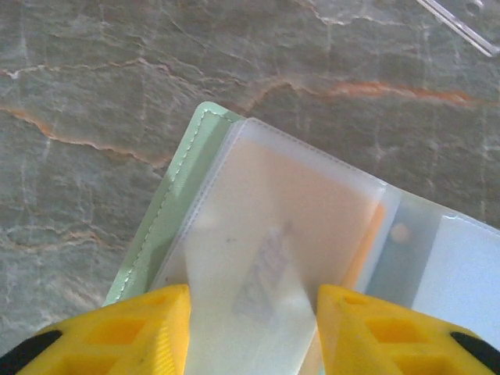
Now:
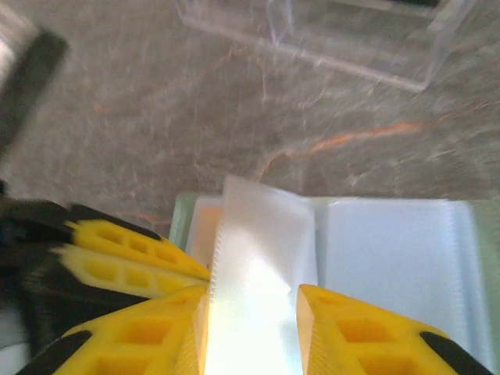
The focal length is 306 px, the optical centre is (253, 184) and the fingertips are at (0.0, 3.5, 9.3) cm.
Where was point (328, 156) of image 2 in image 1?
[352, 108]
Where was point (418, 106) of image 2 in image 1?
[480, 77]
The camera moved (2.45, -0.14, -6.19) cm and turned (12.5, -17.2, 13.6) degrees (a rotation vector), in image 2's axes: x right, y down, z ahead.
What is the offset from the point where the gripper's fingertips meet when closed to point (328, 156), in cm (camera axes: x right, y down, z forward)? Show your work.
Match in image 1: (352, 108)
Lens distortion: small
With the camera's turn undone = (352, 108) rotated by (-12.5, 17.2, -13.6) degrees = (444, 135)
Parallax in x = 444 - 328 = 116 px
Pixels from centre = 444 - 253 = 191 px
Depth = (focal length * move right - pixels from centre * move ahead) / parallax = (306 * 2.45 - 191 * (-6.19)) / 116 = (749.7 - (-1182.29)) / 116 = 1931.99 / 116 = 16.7 cm
Right of the camera = (x - centre x) * depth / focal length = (328 - 253) * 16.7 / 306 = 4.1 cm
Down from the camera = (y - centre y) * depth / focal length = (156 - 184) * 16.7 / 306 = -1.5 cm
Offset = (right, down, depth) - fingertips = (4.1, -1.5, 16.7) - (0.0, 3.5, 9.3) = (4.1, -5.0, 7.4) cm
Between the fingers? no
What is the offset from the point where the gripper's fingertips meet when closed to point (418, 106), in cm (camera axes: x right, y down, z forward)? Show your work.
Match in image 1: (480, 77)
Lens distortion: small
With the camera's turn undone = (480, 77) rotated by (-12.5, 17.2, -13.6) degrees = (601, 54)
Parallax in x = 601 - 418 = 183 px
Pixels from centre = 601 - 253 = 348 px
Depth = (focal length * move right - pixels from centre * move ahead) / parallax = (306 * 2.45 - 348 * (-6.19)) / 183 = (749.7 - (-2154.12)) / 183 = 2903.82 / 183 = 15.9 cm
Right of the camera = (x - centre x) * depth / focal length = (418 - 253) * 15.9 / 306 = 8.6 cm
Down from the camera = (y - centre y) * depth / focal length = (106 - 184) * 15.9 / 306 = -4.1 cm
Offset = (right, down, depth) - fingertips = (8.6, -4.1, 15.9) - (0.0, 3.5, 9.3) = (8.6, -7.6, 6.6) cm
Between the fingers? no
